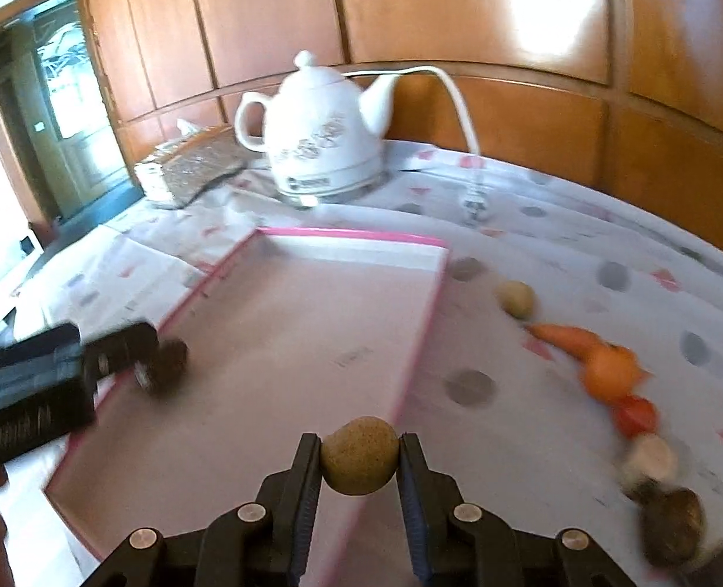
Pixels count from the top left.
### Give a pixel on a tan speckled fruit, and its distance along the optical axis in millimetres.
(359,454), 100 millimetres

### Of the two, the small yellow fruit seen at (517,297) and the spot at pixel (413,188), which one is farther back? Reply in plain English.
Out of the small yellow fruit seen at (517,297) and the spot at pixel (413,188), the one further from the camera is the spot at pixel (413,188).

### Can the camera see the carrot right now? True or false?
True

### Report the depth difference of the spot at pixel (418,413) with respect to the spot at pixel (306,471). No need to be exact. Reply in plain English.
From the viewpoint, the spot at pixel (418,413) is farther than the spot at pixel (306,471) by approximately 104 millimetres.

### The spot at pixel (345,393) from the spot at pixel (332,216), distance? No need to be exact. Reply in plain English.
The spot at pixel (332,216) lies at a distance from the spot at pixel (345,393) of about 231 millimetres.

